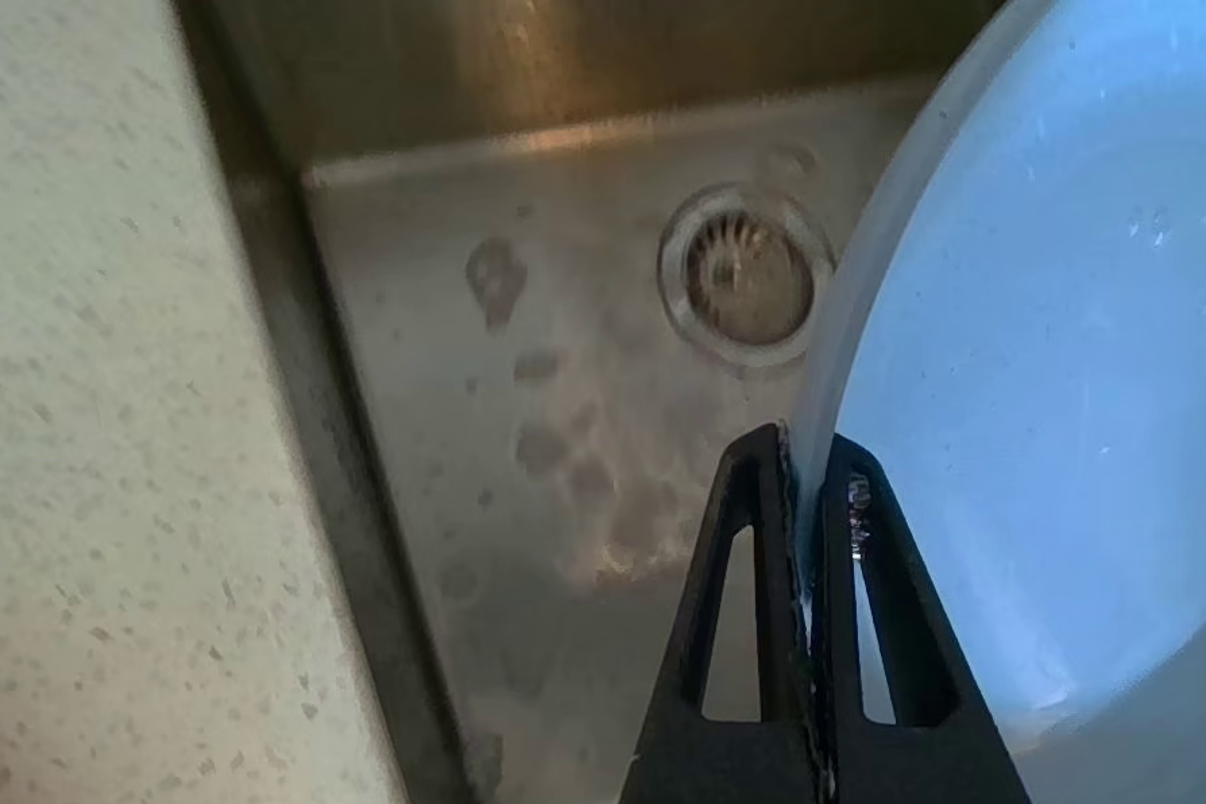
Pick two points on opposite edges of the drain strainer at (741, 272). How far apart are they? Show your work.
Actual size ≈ 11.0 cm
Opposite edges: (714, 353), (768, 192)
Apparent size = sqrt((768 - 714)^2 + (353 - 192)^2) = 170 px
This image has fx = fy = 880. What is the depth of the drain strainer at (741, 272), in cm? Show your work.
Depth = focal length * actual size / apparent size = 880 * 11.0 / 170 = 56.9 cm
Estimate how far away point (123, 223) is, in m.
0.23
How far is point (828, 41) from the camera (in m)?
0.50
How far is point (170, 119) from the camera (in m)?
0.24
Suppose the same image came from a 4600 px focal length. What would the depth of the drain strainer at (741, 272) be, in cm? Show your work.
Depth = focal length * actual size / apparent size = 4600 * 11.0 / 170 = 297.6 cm
